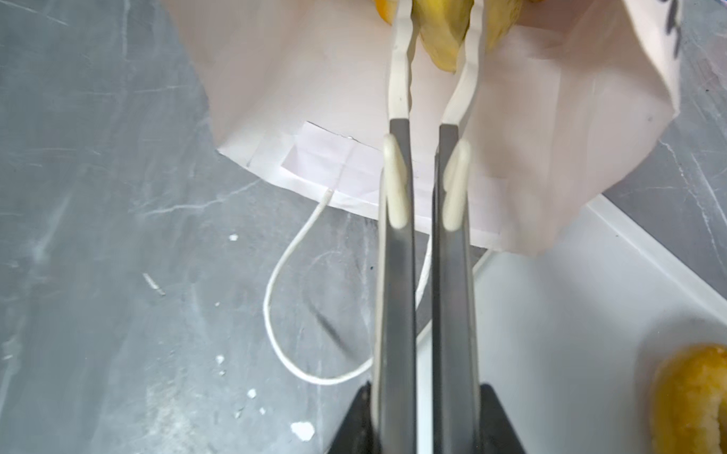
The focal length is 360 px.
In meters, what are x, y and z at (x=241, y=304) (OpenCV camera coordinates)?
(-0.073, 0.045, 0.245)

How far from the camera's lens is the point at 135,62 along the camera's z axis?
301mm

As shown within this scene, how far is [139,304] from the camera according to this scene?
249mm

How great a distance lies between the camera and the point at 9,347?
248mm

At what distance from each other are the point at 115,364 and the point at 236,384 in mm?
70

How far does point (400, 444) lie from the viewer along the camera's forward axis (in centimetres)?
6.8

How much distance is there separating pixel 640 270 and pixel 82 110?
16.27 inches

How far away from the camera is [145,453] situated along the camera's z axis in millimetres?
227

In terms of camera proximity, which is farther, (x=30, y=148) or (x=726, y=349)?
(x=30, y=148)

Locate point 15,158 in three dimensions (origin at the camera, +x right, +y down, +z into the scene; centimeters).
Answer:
(-22.9, -4.5, 28.2)

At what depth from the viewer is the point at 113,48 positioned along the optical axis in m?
0.31

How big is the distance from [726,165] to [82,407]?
0.47 meters

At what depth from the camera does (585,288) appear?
0.23 m

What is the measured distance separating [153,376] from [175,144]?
0.14 m

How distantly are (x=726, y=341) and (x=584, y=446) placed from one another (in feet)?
0.41

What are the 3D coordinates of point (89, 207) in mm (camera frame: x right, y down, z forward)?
(-176, -14, 269)

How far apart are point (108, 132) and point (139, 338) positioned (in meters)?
0.14

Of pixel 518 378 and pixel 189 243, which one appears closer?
pixel 518 378

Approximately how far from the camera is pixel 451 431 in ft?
0.22

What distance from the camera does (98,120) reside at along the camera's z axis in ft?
0.94
